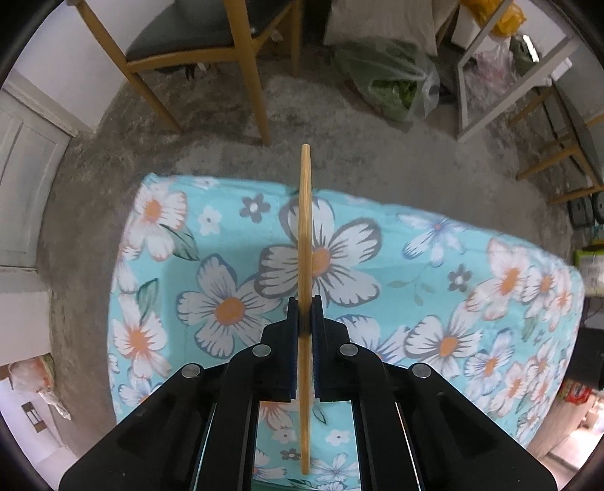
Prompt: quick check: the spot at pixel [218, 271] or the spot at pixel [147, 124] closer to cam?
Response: The spot at pixel [218, 271], by the look of it.

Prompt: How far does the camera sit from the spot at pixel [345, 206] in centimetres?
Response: I'd say 12.5 cm.

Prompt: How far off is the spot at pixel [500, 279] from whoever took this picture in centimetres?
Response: Approximately 11.8 cm.

